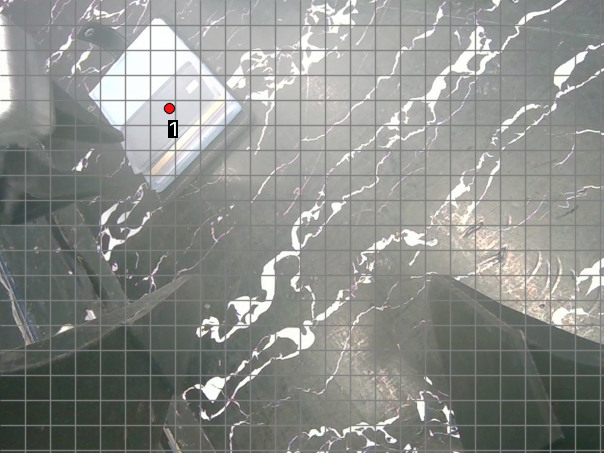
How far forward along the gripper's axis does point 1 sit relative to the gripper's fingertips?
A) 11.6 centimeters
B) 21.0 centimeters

B

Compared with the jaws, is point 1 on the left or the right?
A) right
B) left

B

